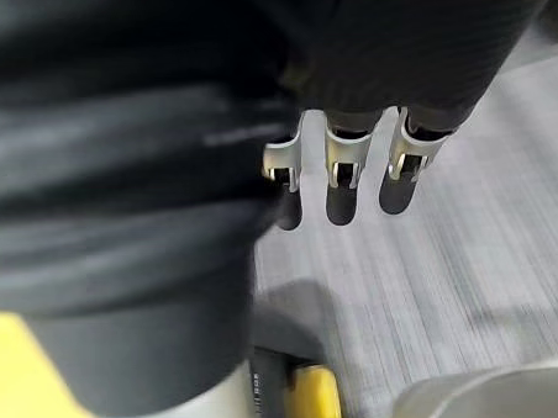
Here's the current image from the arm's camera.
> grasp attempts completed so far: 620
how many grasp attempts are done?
620 grasp attempts
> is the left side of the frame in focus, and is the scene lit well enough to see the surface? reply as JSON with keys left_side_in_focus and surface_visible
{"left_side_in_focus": false, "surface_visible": true}
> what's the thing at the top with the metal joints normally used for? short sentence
It's a robotic hand, used for grasping and handling objects.
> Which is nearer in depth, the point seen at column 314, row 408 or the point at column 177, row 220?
It looks like the point at column 177, row 220 is nearer.
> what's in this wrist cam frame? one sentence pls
A close-up of a black robotic hand with metal-jointed, dark-tipped fingers over a grey streaked surface, with some yellow and white items along the bottom edge.
